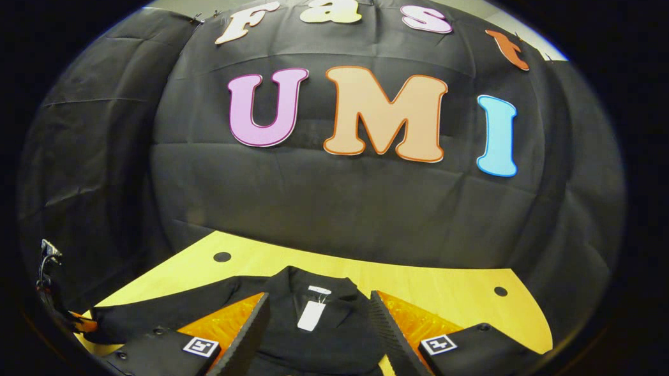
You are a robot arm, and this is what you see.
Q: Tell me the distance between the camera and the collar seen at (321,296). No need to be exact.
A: 392 mm
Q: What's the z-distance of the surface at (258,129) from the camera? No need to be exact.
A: 623 mm
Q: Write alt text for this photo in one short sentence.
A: A gripper's two jaws reach toward a black garment on a wooden table, with colourful letters reading "Fast UMI" on a dark backdrop behind.
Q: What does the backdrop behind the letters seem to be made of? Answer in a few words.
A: Black fabric
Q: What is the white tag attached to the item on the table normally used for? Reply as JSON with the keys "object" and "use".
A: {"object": "white tag", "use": "showing product details such as price, size or brand"}
